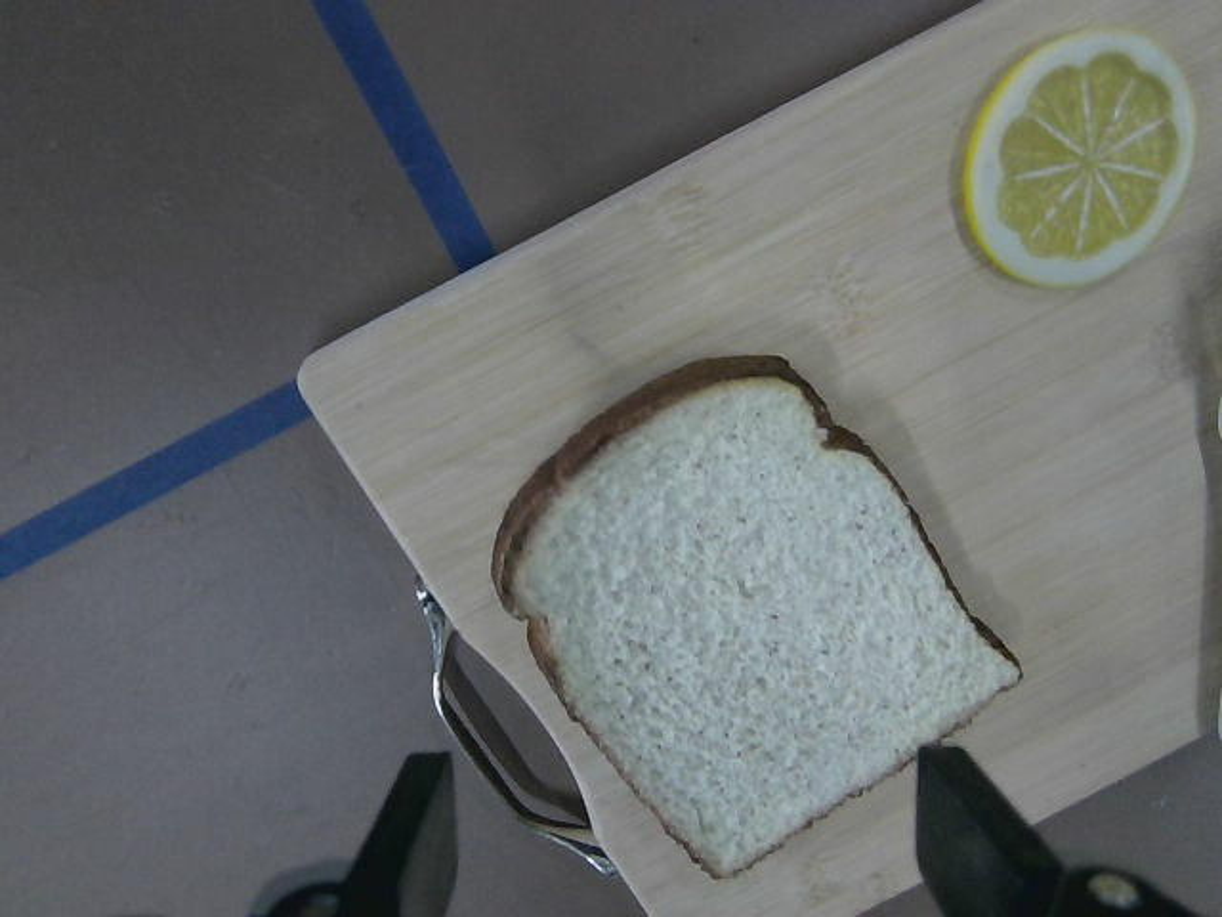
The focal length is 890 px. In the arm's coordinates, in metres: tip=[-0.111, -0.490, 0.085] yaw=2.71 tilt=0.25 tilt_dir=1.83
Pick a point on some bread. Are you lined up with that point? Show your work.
Bread: pixel (728, 581)
Where the gripper would land: (619, 614)
Gap right in the image ≈ 0.028 m
Gap up in the image ≈ 0.006 m
Image right, in the arm's axes = (cos(yaw), sin(yaw)) = (cos(2.71), sin(2.71)) = (-0.908, 0.418)
Image up, in the arm's axes = (-sin(yaw), cos(yaw)) = (-0.418, -0.908)
Move = gap right × image right + gap up × image up = 0.028 × (-0.908, 0.418) + 0.006 × (-0.418, -0.908) = (-0.028, 0.006) m
Goal = tip + move = (-0.111, -0.490) + (-0.028, 0.006) = (-0.139, -0.484) m
Length of the move = √((-0.028)² + 0.006²) = 0.029 m
Lined up (within 0.02 m)? 0.029 ≥ 0.02, so no
